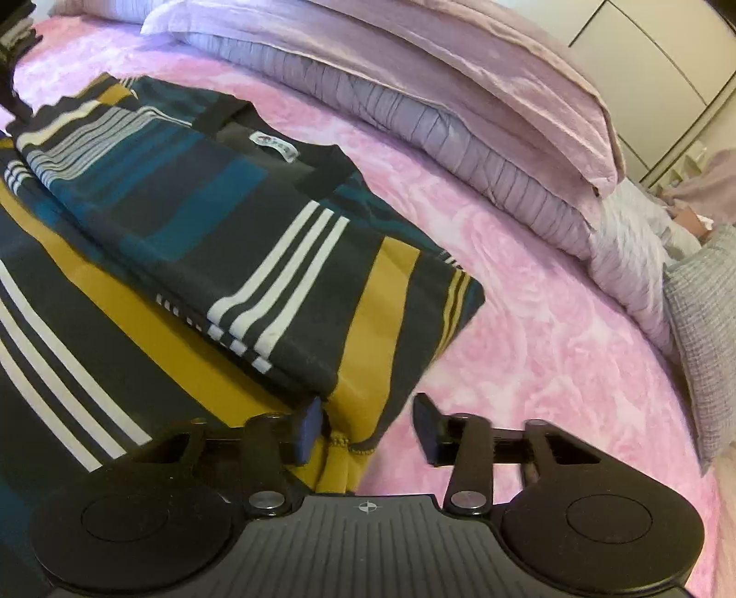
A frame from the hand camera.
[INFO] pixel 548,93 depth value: 13 in.
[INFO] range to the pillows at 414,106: 15 in.
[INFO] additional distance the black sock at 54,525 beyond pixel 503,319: Not in frame.
